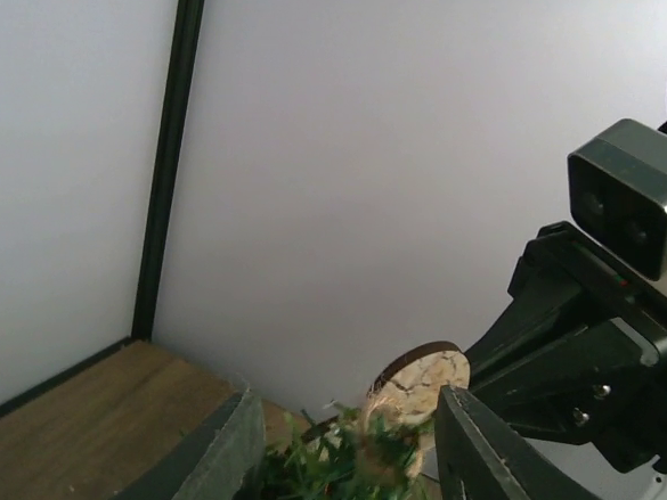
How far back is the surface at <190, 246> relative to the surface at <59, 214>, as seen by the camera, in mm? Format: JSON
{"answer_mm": 207}
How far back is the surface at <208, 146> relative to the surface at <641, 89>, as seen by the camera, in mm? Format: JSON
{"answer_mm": 240}
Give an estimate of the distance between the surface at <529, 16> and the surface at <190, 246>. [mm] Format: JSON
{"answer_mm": 683}
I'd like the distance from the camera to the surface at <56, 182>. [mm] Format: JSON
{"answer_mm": 642}
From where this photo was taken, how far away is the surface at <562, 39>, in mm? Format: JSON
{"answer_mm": 589}
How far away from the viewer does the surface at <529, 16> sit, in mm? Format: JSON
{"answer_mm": 596}
